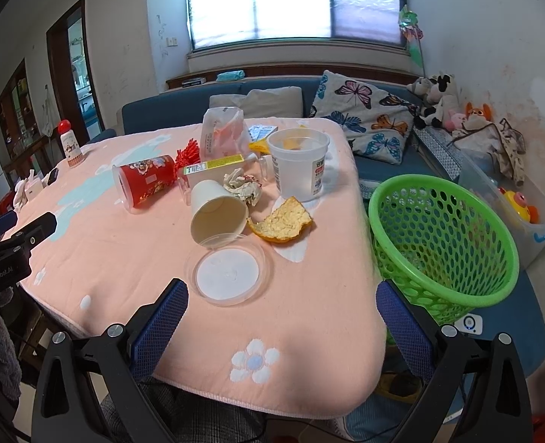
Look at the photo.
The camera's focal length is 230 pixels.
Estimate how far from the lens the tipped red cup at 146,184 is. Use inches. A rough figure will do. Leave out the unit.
14
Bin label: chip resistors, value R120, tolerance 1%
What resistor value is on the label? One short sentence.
The resistor value on the label is R120.
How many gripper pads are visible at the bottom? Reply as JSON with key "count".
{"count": 2}
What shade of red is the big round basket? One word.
Green
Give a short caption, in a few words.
Cluttered table beside a sofa
